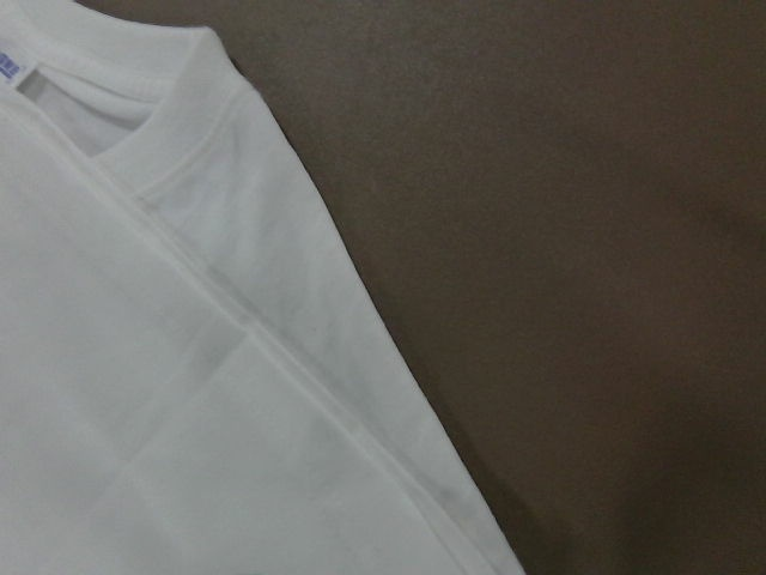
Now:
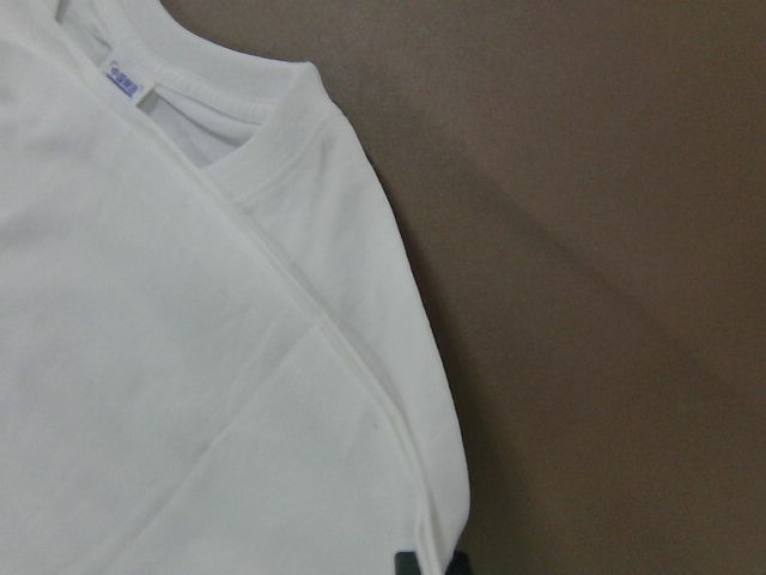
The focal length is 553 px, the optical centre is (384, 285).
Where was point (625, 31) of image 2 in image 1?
[704, 18]
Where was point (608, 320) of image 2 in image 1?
[679, 407]
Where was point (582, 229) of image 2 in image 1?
[644, 282]
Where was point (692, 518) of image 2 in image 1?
out of view
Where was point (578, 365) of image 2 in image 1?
[637, 467]
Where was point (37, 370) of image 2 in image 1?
out of view
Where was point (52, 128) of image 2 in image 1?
out of view
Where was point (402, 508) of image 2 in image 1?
out of view
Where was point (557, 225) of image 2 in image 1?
[609, 276]
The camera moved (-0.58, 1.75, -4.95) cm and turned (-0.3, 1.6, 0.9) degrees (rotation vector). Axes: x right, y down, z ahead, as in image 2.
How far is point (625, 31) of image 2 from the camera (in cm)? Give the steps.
Match in image 1: (704, 18)
Lens distortion: small
Corrected for the turn = (704, 18) rotated by (0.3, -1.6, -0.9) degrees = (680, 14)
Shift in x = 680 − 625 = 55 px
Pixels from centre = 680 − 384 = 296 px
Depth = (focal length × move right − pixels from centre × move ahead) ÷ shift = (553 × (-0.58) − 296 × (-4.95)) ÷ 55 = (-320.74 − (-1465.2)) ÷ 55 = 1144.46 ÷ 55 = 20.8 cm
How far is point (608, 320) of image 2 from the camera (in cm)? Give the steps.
Match in image 1: (679, 407)
Lens distortion: small
Corrected for the turn = (679, 407) rotated by (0.3, -1.6, -0.9) degrees = (661, 398)
Shift in y = 398 − 320 = 78 px
Pixels from centre = 398 − 285 = 113 px
Depth = (focal length × move down − pixels from centre × move ahead) ÷ shift = (553 × 1.75 − 113 × (-4.95)) ÷ 78 = (967.75 − (-559.35)) ÷ 78 = 1527.1 ÷ 78 = 19.6 cm
